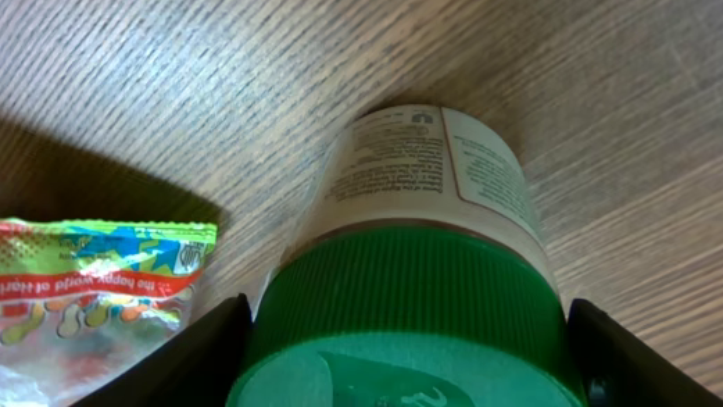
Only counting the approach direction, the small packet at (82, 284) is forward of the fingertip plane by 2.0 in.
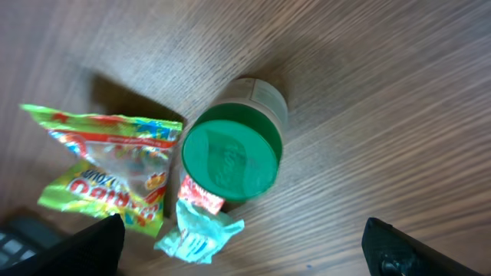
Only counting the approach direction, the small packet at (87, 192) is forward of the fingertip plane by 6.3 in.
